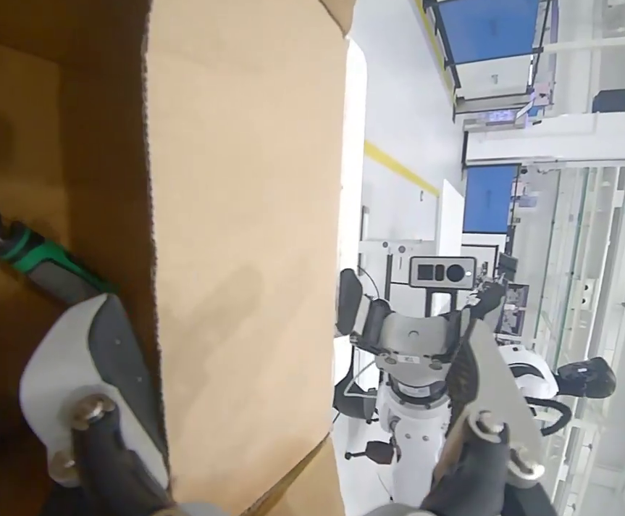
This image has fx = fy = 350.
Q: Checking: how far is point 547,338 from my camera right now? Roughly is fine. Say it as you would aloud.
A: Five hundred forty-one centimetres
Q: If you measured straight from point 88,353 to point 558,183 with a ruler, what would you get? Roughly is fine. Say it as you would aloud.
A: Six hundred fifty-eight centimetres
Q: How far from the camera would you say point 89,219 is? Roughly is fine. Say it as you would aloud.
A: Twenty-one centimetres
